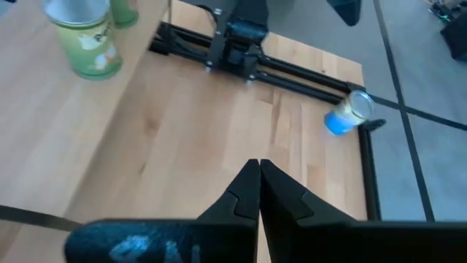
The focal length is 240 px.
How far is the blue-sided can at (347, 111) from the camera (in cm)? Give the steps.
True size: about 6.3 cm
Edges: (340, 103), (359, 124)
Size in the image = sqrt((359 - 340)^2 + (124 - 103)^2) = 28 px
Distance from the camera = focal length * true size / size in the image = 240 * 6.3 / 28 = 54.0 cm
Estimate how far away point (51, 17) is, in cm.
24.6
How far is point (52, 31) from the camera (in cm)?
34.3
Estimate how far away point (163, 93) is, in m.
0.515
